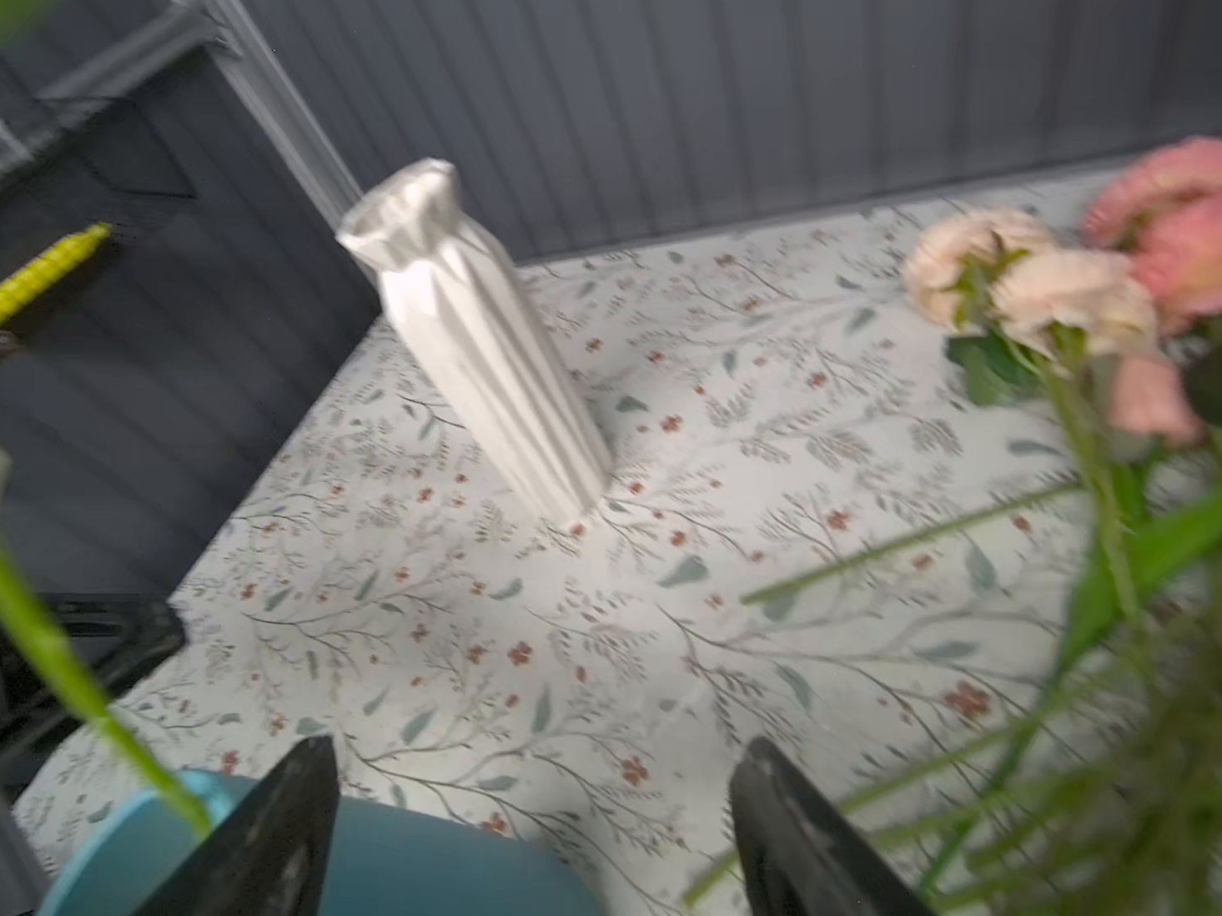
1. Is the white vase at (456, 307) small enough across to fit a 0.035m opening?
no
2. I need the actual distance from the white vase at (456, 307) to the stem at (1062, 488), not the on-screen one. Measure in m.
approx. 0.334m
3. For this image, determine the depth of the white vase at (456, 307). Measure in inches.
approx. 12.3in
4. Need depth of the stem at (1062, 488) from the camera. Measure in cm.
approx. 29.3cm
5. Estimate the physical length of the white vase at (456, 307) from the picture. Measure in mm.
approx. 245mm
